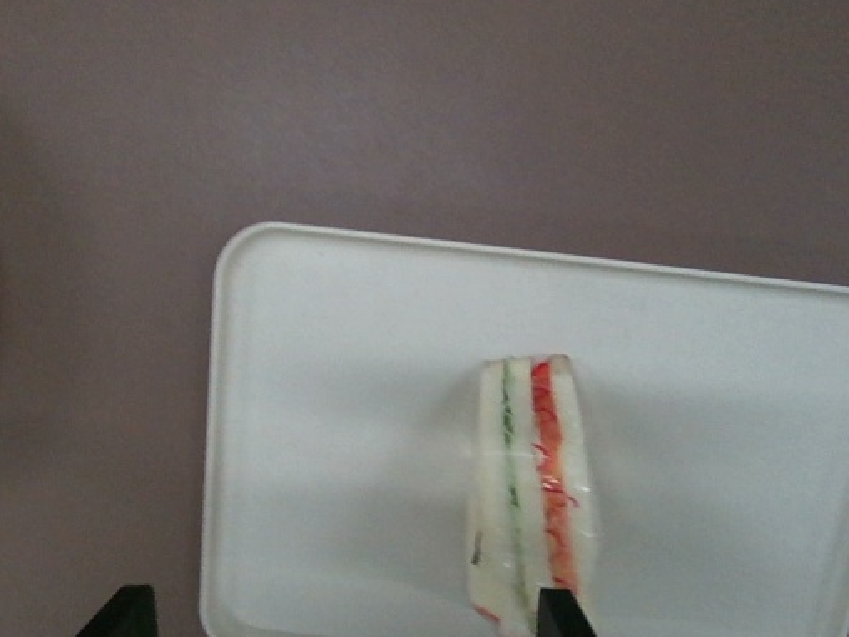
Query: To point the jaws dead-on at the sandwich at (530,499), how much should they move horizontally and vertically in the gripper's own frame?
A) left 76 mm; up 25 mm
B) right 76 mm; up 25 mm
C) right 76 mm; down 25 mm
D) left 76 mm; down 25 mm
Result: C
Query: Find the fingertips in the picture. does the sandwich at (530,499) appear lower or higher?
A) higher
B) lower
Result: A
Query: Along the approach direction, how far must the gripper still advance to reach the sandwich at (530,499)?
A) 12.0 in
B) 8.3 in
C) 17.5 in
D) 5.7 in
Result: D
